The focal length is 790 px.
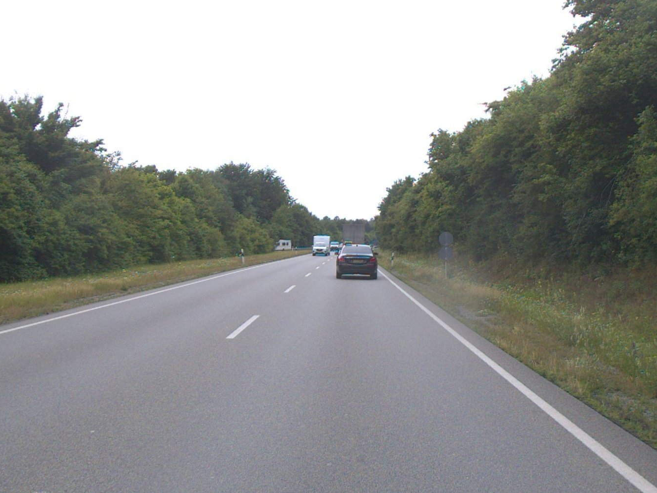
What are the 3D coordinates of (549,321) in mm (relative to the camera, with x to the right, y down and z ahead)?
(3812, 1235, 13574)

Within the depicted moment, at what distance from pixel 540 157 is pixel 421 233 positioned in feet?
155

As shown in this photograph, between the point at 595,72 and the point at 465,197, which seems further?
the point at 465,197

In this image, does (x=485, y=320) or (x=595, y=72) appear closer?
(x=485, y=320)

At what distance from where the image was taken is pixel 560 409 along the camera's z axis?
738cm

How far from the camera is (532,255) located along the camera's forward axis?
3019 cm

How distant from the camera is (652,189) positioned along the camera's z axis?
16.8 m

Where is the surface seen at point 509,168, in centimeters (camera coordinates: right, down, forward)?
(754, -313, 3287)

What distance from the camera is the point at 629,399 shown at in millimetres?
8010

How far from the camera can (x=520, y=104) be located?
3180 cm

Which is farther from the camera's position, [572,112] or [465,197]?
[465,197]

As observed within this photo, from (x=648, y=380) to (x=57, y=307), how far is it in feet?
44.9

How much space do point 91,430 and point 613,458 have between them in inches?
159

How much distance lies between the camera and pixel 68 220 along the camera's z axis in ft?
148

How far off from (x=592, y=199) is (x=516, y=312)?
6.60 m

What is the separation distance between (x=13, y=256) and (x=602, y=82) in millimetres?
27925

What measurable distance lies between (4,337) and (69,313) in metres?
4.37

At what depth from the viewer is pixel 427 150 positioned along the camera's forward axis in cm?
7826

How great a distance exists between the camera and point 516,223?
35.7 meters

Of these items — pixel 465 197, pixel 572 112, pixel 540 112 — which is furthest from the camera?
pixel 465 197

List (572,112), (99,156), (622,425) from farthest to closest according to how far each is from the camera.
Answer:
(99,156) → (572,112) → (622,425)

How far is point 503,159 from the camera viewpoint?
32.5 metres

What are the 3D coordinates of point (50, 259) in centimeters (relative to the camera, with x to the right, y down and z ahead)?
(-1401, 62, 4067)
